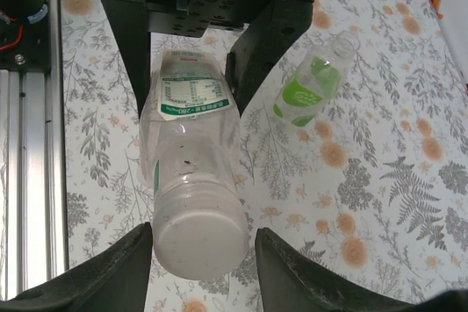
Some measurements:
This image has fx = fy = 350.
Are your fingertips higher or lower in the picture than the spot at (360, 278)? higher
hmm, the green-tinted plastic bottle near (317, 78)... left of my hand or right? right
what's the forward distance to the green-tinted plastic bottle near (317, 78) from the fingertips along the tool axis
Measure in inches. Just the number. 11.2
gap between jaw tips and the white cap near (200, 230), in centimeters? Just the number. 1.6
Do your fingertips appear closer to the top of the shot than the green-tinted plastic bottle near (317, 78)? no
